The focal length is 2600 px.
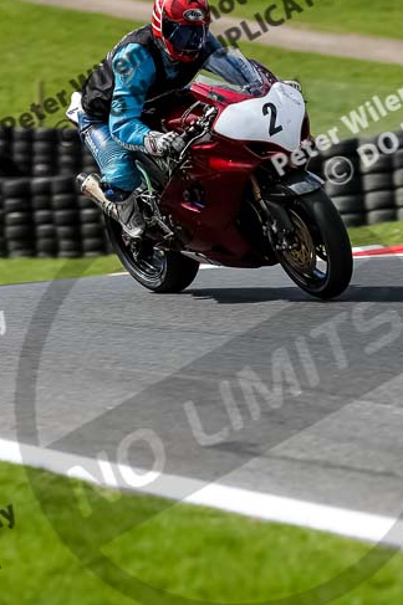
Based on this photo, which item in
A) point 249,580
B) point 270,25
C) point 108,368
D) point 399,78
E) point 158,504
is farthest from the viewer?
point 270,25

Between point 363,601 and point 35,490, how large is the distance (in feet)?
7.25

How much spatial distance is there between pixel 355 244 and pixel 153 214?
6.42m

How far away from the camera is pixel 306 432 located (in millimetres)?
9661

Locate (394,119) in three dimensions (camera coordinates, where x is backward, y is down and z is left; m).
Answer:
(-36.01, -2.53, -2.68)

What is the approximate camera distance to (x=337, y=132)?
35.6 metres

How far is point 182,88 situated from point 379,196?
791 cm

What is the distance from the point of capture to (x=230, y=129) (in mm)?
13799

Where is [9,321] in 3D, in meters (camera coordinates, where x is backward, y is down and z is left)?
(-15.57, 0.11, 1.15)

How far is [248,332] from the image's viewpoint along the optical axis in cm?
1370

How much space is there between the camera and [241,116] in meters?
13.8

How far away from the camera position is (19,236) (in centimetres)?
2819

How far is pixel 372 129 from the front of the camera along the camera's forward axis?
35.0m

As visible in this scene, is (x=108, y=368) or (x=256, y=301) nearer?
(x=108, y=368)

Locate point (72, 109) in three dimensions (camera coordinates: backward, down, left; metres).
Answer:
(-17.16, -1.27, 0.85)

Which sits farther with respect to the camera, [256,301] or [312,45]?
[312,45]

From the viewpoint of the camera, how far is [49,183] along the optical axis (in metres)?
27.6

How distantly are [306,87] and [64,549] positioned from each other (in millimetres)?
33408

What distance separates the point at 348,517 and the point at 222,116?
6427 mm

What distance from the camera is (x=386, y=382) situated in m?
11.1

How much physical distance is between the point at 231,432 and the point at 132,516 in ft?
6.38

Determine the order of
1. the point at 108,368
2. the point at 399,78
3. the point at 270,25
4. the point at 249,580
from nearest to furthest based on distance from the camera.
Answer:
the point at 249,580 → the point at 108,368 → the point at 399,78 → the point at 270,25

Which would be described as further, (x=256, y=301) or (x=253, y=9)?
(x=253, y=9)
